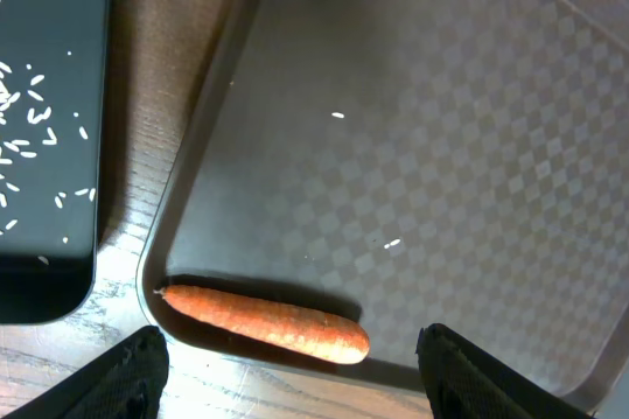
the orange carrot-like stick at (319, 334)_width	0.02 m
the orange carrot-like stick at (319, 334) real-world length	0.13 m
depth to the black rectangular tray at (412, 188)	0.25 m
